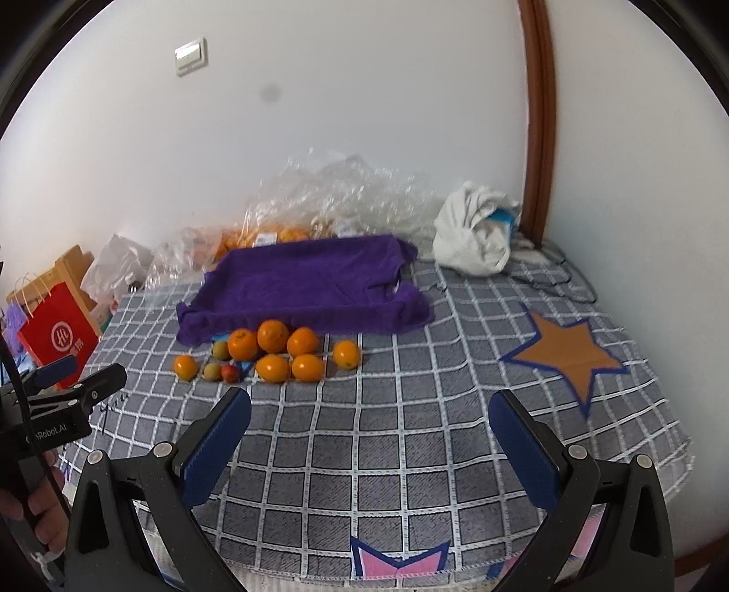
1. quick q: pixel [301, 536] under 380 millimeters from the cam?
yes
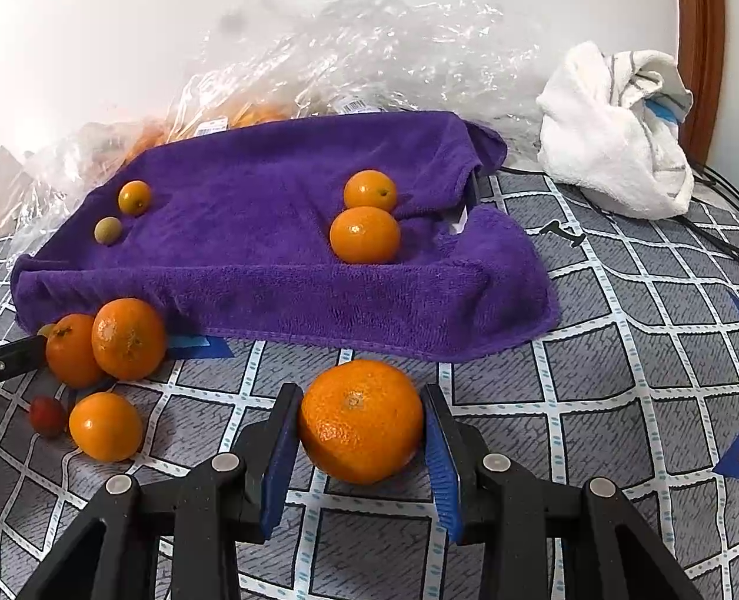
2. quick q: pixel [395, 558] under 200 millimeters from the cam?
yes
